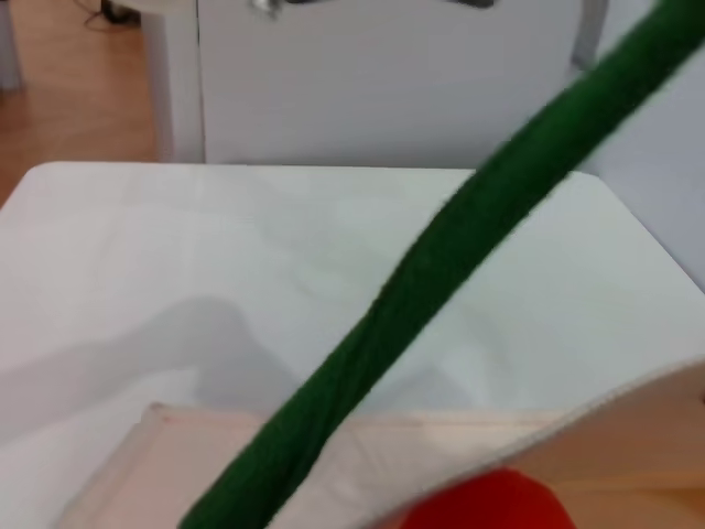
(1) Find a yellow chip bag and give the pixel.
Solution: I can't answer that: there isn't a yellow chip bag in the photo.
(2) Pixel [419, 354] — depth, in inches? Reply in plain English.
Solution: 18.0 in from the camera.
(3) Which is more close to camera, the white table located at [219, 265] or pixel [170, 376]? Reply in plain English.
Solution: Closer: pixel [170, 376]
